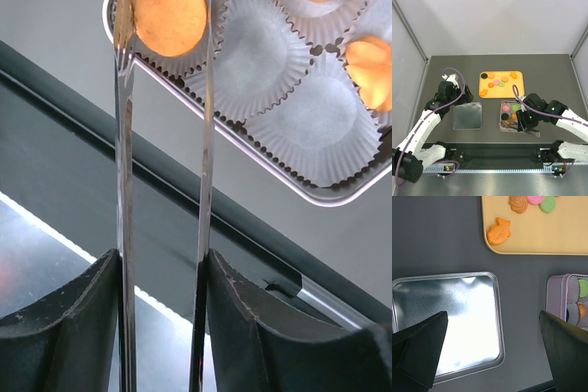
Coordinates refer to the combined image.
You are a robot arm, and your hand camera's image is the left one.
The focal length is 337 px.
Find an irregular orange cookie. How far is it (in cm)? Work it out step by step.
Pixel: (375, 72)
Endpoints: (362, 38), (391, 110)
Size in the image = √((391 - 362)² + (110 - 38)²) = 78 px
Actual size ≈ 4.1 cm
Distance from the camera = focal length · actual size / size in the image = 337 · 4.1 / 78 = 17.7 cm
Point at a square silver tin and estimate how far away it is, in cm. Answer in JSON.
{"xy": [326, 200], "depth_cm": 19.9}
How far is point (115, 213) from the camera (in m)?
0.33
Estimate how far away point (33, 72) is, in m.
0.29
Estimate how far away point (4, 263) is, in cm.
42.9
